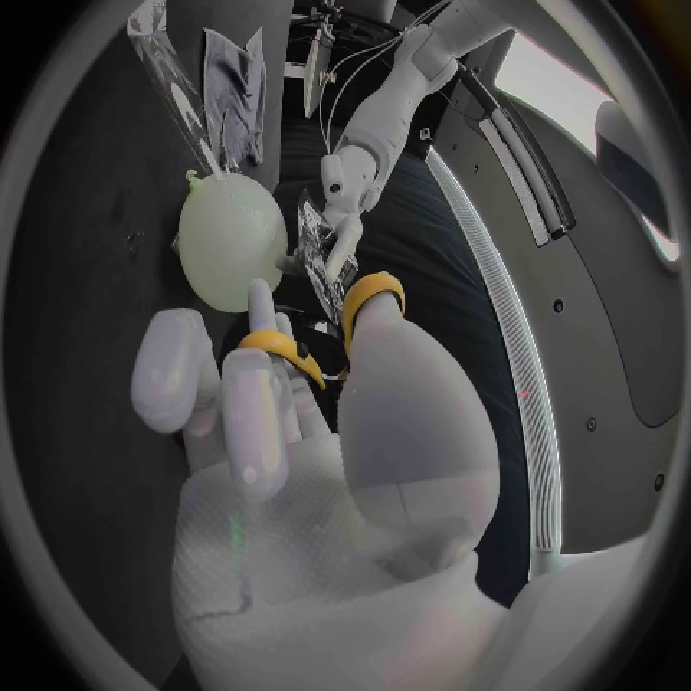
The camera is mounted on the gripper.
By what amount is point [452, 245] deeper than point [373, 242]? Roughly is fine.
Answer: 0.3 metres
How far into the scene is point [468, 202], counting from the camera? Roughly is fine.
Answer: 1.5 metres
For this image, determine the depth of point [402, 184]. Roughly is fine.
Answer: 1.6 metres
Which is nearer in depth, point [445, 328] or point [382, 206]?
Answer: Point [445, 328]
